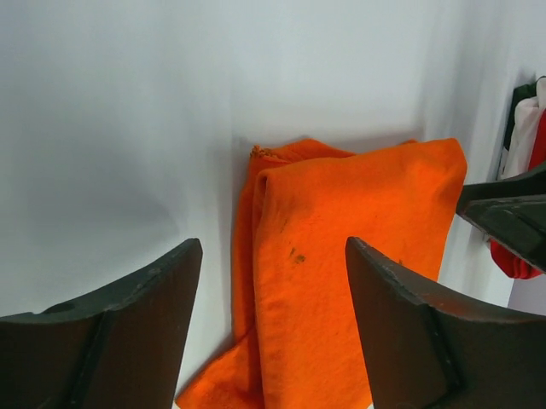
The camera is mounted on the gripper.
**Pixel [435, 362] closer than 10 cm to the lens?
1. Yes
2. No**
1. Yes

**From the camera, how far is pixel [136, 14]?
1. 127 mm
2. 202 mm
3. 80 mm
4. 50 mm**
1. 127 mm

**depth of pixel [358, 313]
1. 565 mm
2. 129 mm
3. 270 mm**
2. 129 mm

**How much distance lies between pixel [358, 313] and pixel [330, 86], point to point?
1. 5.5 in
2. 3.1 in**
1. 5.5 in

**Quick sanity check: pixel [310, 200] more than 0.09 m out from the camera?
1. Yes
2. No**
1. Yes

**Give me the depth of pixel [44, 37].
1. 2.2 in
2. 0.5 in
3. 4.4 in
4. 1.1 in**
3. 4.4 in

